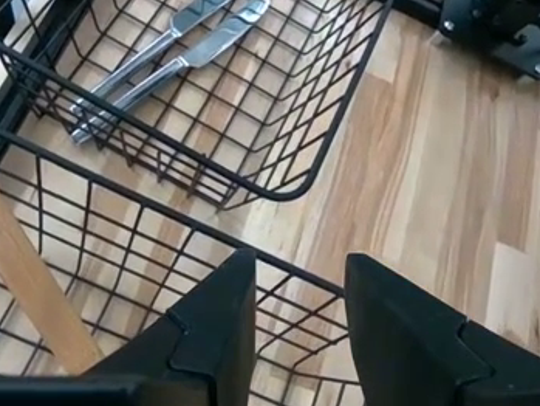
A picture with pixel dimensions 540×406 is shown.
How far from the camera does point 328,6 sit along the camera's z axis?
496 millimetres

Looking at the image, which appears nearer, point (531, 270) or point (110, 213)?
point (110, 213)

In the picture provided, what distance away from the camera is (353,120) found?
463mm

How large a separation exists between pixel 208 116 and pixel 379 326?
353 millimetres

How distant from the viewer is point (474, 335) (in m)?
0.070

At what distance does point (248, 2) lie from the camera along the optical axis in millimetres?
461

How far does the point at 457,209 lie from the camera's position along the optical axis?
46.5cm

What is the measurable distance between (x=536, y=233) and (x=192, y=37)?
1.211 ft

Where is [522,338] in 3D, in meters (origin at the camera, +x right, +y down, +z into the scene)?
(0.220, 0.118, 0.441)

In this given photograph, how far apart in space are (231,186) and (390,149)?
0.162 meters

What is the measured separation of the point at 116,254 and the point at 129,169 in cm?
6.7

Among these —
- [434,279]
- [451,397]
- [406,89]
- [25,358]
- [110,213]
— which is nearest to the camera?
[451,397]

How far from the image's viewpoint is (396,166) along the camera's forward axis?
0.460 metres

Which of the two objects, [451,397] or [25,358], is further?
[25,358]

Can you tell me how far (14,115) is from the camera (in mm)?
356

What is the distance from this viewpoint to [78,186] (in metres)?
0.368

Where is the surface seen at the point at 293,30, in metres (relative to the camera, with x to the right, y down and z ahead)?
(0.022, -0.163, 0.472)

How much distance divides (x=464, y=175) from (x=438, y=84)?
99 millimetres

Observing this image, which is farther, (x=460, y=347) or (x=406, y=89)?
(x=406, y=89)

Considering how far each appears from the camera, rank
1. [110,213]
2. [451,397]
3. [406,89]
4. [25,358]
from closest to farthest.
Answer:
1. [451,397]
2. [25,358]
3. [110,213]
4. [406,89]

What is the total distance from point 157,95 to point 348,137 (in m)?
0.173

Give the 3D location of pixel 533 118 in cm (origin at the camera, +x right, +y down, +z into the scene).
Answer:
(27.7, -8.9, 53.0)

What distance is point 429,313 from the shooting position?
0.077 m
